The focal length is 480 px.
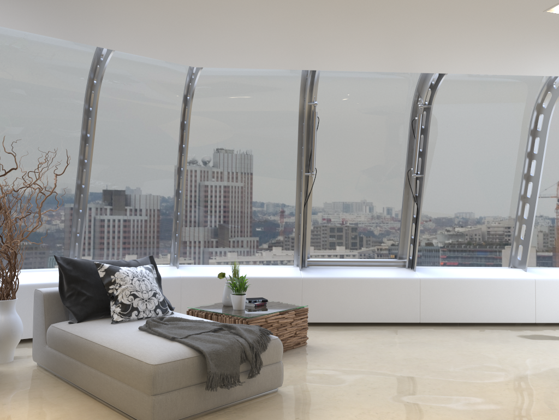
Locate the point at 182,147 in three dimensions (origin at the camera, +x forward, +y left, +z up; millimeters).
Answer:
(6228, 1247, 804)

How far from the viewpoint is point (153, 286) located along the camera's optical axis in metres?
4.40

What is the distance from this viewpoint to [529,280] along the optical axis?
6.37 m

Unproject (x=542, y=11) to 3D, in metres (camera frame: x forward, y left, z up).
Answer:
(3.63, -1.97, 1.48)

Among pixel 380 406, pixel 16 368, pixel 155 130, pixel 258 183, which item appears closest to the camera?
pixel 380 406

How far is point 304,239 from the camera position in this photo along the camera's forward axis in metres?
6.62

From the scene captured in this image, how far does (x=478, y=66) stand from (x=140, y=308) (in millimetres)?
4003

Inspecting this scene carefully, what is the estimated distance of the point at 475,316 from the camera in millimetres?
6316

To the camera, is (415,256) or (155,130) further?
(415,256)

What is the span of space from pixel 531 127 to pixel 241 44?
4.22 metres

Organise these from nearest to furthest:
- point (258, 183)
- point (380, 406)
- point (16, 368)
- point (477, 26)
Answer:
point (380, 406) → point (477, 26) → point (16, 368) → point (258, 183)

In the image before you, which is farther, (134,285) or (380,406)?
(134,285)

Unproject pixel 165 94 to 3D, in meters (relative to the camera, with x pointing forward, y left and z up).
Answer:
(5.93, 1.40, 1.41)

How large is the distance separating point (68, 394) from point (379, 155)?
4546mm

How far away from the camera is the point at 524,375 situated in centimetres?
423

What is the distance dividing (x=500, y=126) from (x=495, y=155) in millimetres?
384

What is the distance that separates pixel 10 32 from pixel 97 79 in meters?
0.90

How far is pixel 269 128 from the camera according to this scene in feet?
20.6

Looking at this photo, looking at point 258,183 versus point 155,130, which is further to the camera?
point 258,183

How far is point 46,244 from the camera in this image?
5.68m

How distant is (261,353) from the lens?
3555 millimetres

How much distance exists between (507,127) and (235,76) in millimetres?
3621

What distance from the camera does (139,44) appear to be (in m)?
4.36
